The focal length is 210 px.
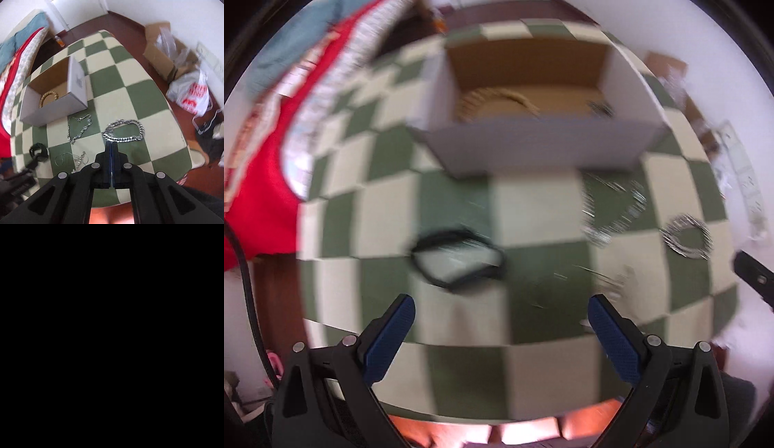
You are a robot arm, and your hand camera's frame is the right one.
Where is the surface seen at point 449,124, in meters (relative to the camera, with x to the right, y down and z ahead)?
(-0.031, -0.066, 0.113)

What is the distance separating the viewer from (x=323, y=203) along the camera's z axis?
197 mm

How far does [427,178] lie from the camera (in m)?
0.183

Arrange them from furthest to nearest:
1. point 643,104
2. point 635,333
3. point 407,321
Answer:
point 643,104 → point 407,321 → point 635,333

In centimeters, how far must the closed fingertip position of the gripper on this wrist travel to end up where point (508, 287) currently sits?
2.9

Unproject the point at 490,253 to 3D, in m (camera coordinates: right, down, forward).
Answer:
(-0.008, 0.016, 0.165)

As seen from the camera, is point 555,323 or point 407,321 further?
point 555,323

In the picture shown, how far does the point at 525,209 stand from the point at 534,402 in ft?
0.543

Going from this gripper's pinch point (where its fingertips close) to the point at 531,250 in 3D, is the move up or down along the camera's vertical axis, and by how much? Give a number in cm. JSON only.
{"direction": "up", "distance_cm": 2.2}

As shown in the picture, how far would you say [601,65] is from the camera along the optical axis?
0.152 m

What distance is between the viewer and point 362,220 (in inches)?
7.23

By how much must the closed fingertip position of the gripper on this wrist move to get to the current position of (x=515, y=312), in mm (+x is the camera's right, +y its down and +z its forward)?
(11, 25, 24)

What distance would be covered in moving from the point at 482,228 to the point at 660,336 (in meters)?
0.192

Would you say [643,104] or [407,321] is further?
[643,104]

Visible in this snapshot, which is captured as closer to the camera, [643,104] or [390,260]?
[643,104]

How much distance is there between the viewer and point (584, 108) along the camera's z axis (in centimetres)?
18.2

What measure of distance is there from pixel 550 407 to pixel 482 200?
191 mm

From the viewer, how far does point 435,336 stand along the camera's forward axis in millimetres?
156

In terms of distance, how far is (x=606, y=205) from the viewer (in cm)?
16.2

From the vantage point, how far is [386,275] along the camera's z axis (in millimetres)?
170

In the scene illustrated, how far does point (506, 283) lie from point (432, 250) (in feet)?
0.218

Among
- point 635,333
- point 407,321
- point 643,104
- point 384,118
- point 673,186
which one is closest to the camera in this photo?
point 635,333

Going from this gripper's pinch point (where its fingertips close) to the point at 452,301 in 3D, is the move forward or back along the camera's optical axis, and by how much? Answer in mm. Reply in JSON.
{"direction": "forward", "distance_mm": 30}

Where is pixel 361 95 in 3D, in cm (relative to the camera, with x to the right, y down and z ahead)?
(-22.5, -22.3, 23.1)

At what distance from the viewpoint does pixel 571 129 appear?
0.388 ft

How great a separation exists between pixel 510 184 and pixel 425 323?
0.138m

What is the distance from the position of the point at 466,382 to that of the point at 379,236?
0.154 metres
